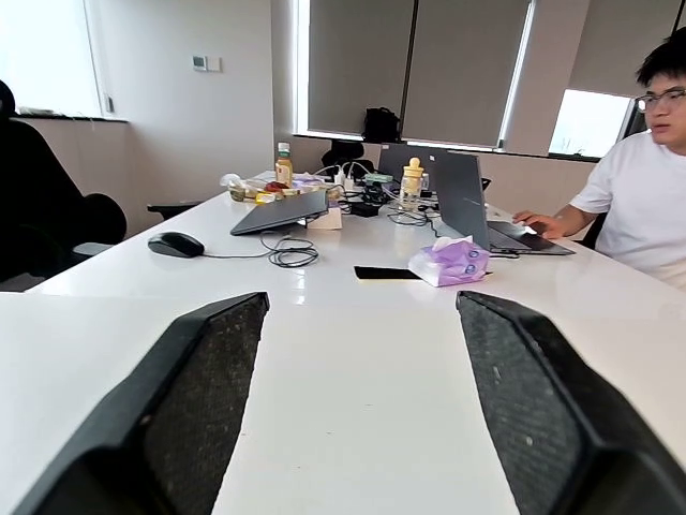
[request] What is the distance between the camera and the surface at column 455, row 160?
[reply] Roughly 85.8 cm.
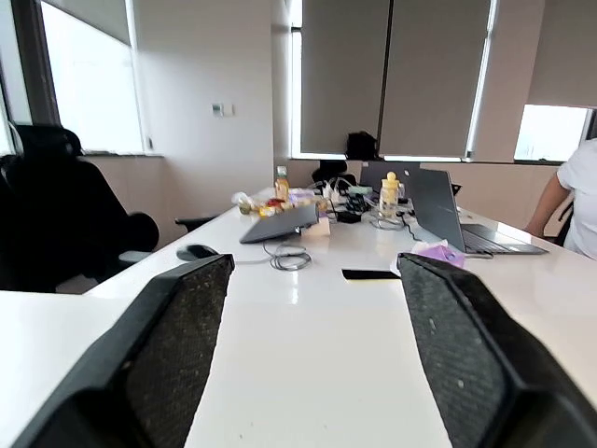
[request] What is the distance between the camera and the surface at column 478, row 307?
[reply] Roughly 6.2 cm.
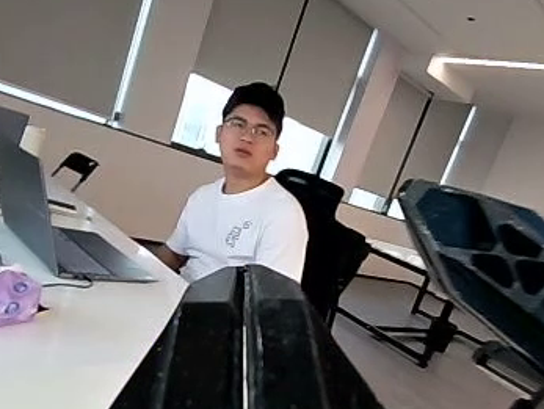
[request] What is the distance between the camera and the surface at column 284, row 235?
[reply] Roughly 129.5 cm.
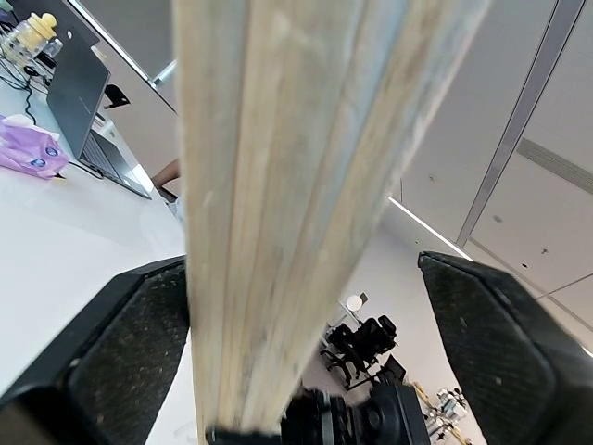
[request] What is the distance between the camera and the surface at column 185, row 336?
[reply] Roughly 8.9 cm.
